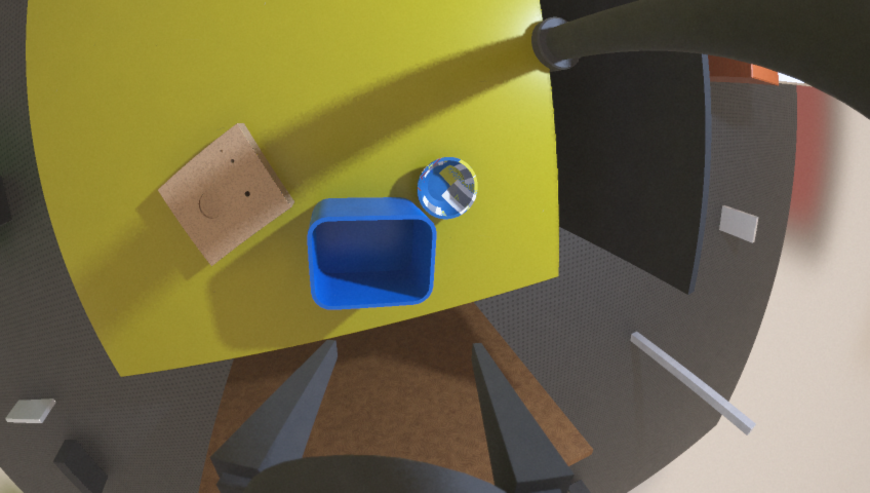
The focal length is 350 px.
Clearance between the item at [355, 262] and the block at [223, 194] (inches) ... 1.2
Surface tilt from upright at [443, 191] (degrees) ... 90
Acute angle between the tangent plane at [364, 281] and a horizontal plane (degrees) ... 90
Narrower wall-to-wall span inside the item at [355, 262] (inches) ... 4.2
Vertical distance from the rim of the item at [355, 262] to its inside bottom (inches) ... 4.1
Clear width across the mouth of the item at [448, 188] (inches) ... 3.2
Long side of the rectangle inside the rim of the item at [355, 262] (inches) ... 5.6
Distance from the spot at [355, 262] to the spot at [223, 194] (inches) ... 8.5
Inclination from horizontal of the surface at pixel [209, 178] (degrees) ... 0
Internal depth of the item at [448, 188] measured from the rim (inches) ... 1.0
